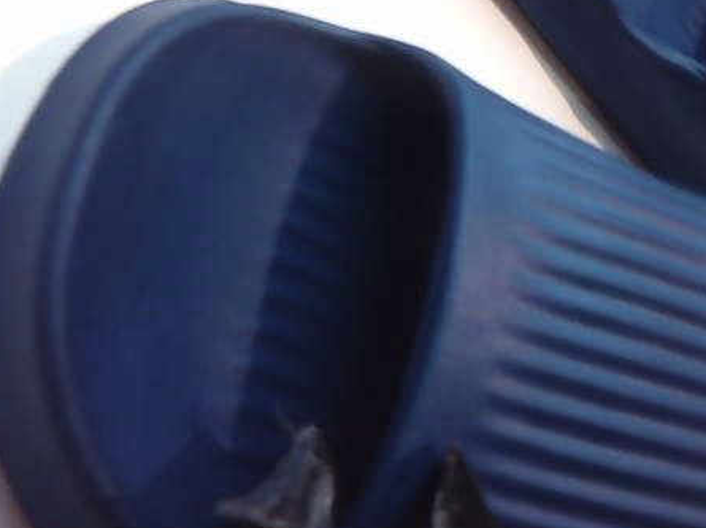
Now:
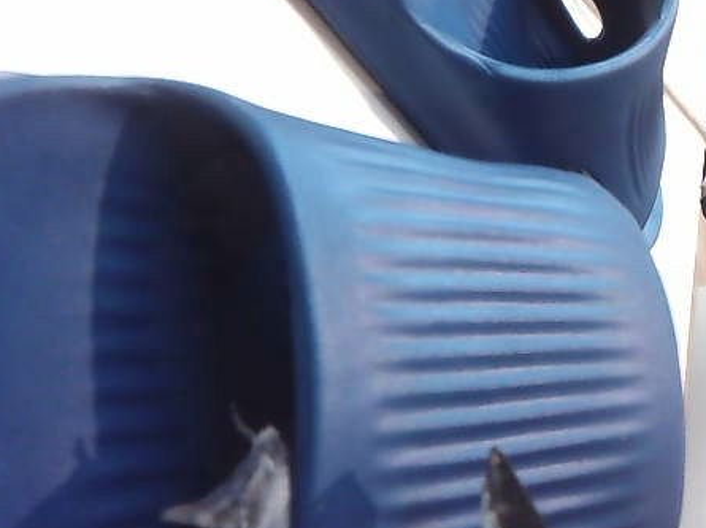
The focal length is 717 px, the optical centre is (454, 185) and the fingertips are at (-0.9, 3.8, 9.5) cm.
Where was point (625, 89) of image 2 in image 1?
out of view
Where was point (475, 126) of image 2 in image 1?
[684, 134]
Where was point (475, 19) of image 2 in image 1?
[692, 21]
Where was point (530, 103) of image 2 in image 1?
out of view
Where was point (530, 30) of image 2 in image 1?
out of view
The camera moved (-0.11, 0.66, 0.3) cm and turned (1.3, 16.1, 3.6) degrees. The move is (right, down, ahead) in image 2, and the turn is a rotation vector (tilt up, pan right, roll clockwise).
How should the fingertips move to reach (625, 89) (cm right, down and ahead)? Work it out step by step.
In image 1: out of view, so can't triangulate
Estimated depth ≈ 23.5 cm
Right of the camera = (x - centre x) · depth / focal length = (625 - 454) · 23.5 / 717 = 5.6 cm
Down from the camera = (y - centre y) · depth / focal length = (89 - 185) · 23.5 / 717 = -3.1 cm
Offset = (right, down, depth) - fingertips = (5.6, -3.1, 23.5) - (-0.9, 3.8, 9.5) = (6.5, -6.9, 14.0) cm
Is that point where the fingertips would close? no
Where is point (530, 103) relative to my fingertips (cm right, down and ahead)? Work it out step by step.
In image 1: out of view, so can't triangulate
Estimated depth ≈ 22.4 cm
Right of the camera = (x - centre x) · depth / focal length = (530 - 454) · 22.4 / 717 = 2.4 cm
Down from the camera = (y - centre y) · depth / focal length = (103 - 185) · 22.4 / 717 = -2.6 cm
Offset = (right, down, depth) - fingertips = (2.4, -2.6, 22.4) - (-0.9, 3.8, 9.5) = (3.3, -6.4, 12.9) cm
Is that point where the fingertips would close? no
